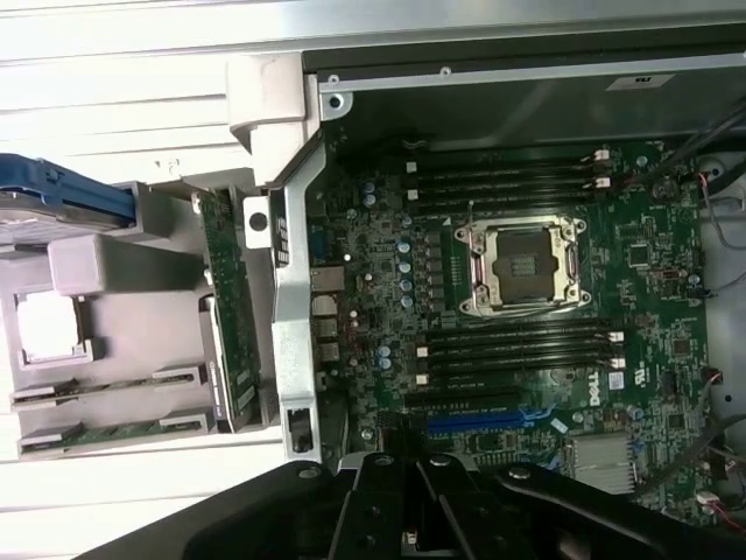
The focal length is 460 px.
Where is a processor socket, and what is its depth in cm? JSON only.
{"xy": [525, 265], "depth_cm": 35.4}
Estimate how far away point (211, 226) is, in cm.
29.5
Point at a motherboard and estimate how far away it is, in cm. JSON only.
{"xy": [508, 306], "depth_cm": 35.4}
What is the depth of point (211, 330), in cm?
29.3
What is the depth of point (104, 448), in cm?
35.3
